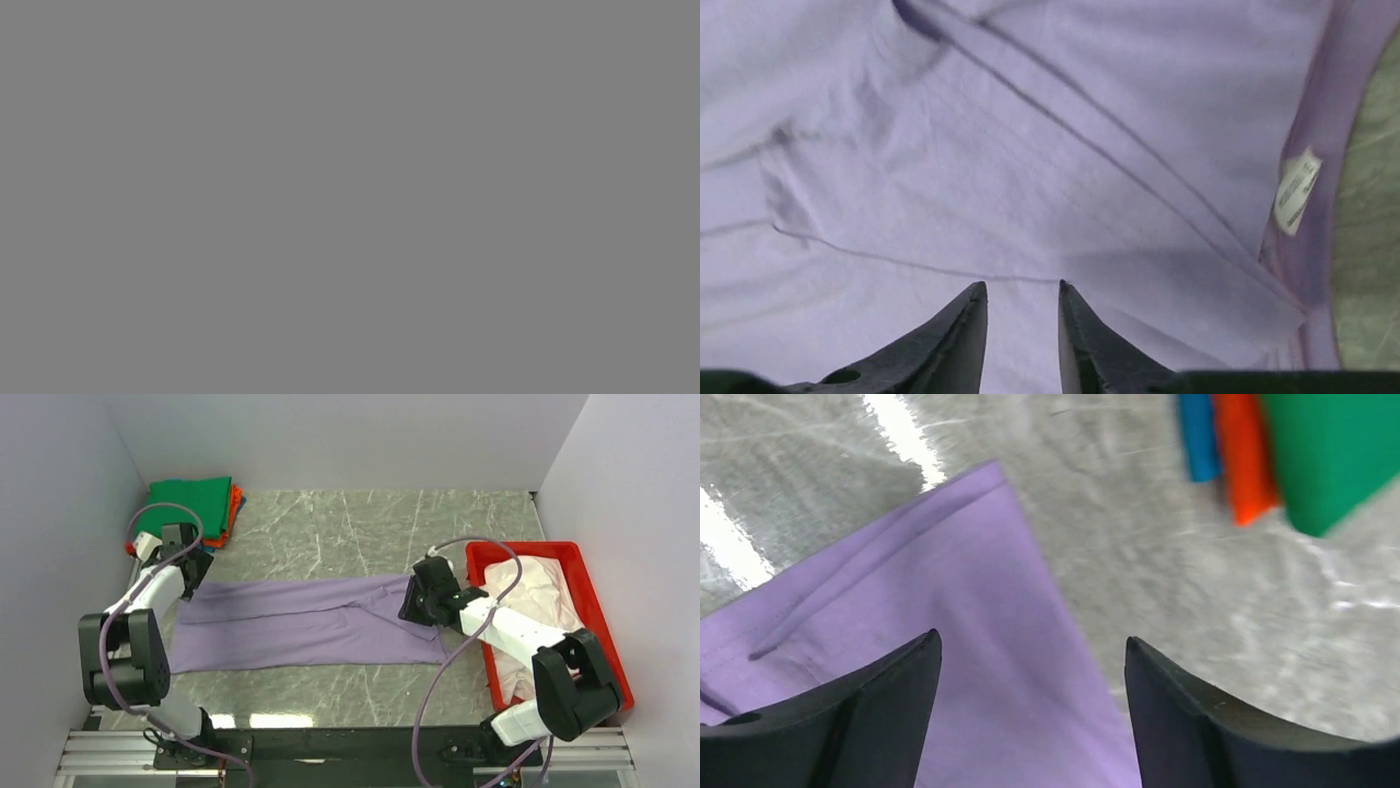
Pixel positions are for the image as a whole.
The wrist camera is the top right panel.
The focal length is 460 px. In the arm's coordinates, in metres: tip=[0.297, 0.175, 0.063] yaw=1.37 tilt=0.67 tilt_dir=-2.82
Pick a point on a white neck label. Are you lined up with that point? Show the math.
White neck label: at (1296, 191)
Where the gripper would land if lowered vertically: (1067, 249)
Offset right in the image ≈ 0.081 m
Offset up in the image ≈ 0.031 m
Image right, in the arm's axes = (cos(yaw), sin(yaw)) = (cos(1.37), sin(1.37)) = (0.199, 0.980)
Image up, in the arm's axes = (-sin(yaw), cos(yaw)) = (-0.980, 0.199)
Move = offset right × image right + offset up × image up = 0.081 × (0.199, 0.980) + 0.031 × (-0.980, 0.199) = (-0.014, 0.086) m
Target = tip + move = (0.297, 0.175) + (-0.014, 0.086) = (0.283, 0.261) m
Distance to move = √((-0.014)² + 0.086²) = 0.087 m
Lined up (within 0.02 m)? 0.087 ≥ 0.02, so no
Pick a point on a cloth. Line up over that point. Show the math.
Cloth: at (1004, 136)
Where the gripper would land if lowered vertically: (1067, 249)
Offset right in the image ≈ -0.028 m
Offset up in the image ≈ 0.045 m
Image right, in the arm's axes = (cos(yaw), sin(yaw)) = (cos(1.37), sin(1.37)) = (0.199, 0.980)
Image up, in the arm's axes = (-sin(yaw), cos(yaw)) = (-0.980, 0.199)
Move = offset right × image right + offset up × image up = -0.028 × (0.199, 0.980) + 0.045 × (-0.980, 0.199) = (-0.050, -0.018) m
Target = tip + move = (0.297, 0.175) + (-0.050, -0.018) = (0.247, 0.157) m
Distance to move = √((-0.050)² + (-0.018)²) = 0.053 m
Lined up to begin with (within 0.02 m)? 0.053 ≥ 0.02, so no
